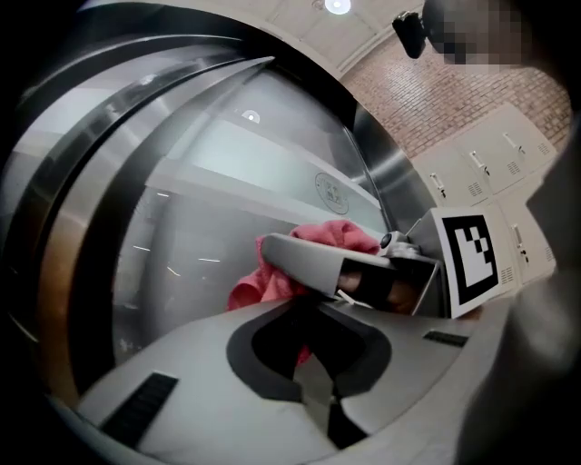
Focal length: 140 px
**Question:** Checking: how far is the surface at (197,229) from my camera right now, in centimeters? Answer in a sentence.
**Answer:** In camera coordinates, the surface at (197,229) has a depth of 13.3 cm.

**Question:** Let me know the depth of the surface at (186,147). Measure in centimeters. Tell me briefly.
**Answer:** The depth of the surface at (186,147) is 14.4 cm.

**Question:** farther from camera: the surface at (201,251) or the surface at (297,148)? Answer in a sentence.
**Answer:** Of the surface at (201,251) and the surface at (297,148), the one farther from the camera is the surface at (297,148).

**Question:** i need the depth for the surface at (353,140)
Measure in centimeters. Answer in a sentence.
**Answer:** From the viewpoint of this photo, the surface at (353,140) is 78.8 cm away.

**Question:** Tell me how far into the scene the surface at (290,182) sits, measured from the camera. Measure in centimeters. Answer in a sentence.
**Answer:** Looking through the camera, the surface at (290,182) is about 25.3 cm away.

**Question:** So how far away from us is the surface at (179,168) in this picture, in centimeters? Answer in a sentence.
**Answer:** In this image, the depth of the surface at (179,168) is roughly 13.2 cm.

